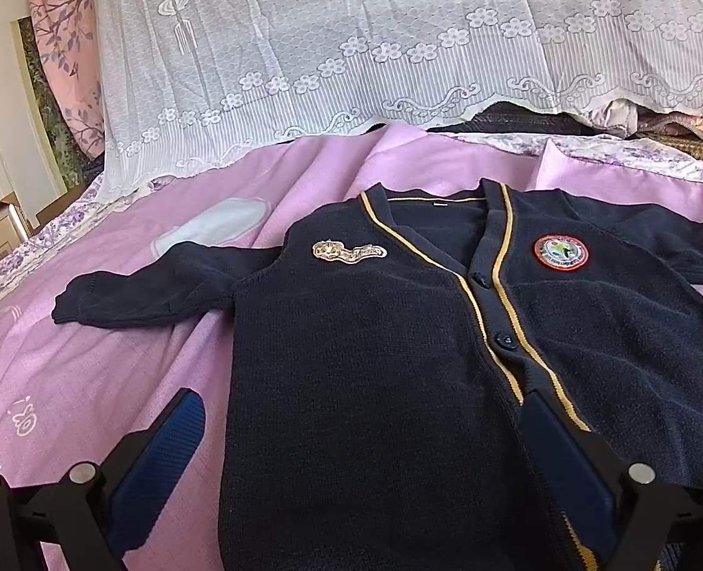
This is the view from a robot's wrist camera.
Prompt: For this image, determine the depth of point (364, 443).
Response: 17.7 cm

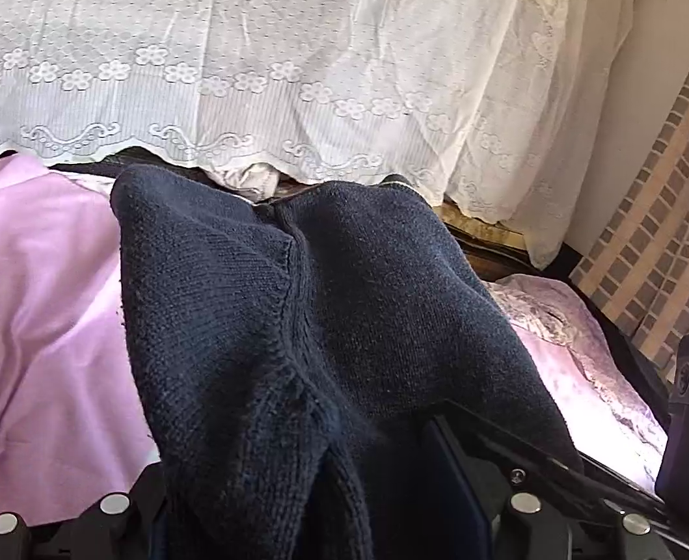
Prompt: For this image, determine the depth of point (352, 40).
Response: 57.7 cm

